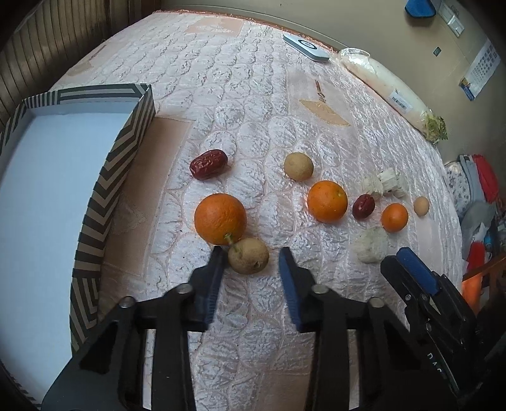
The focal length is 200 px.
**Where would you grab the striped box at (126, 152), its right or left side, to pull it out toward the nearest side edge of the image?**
left

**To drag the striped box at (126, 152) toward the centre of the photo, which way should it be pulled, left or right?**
right

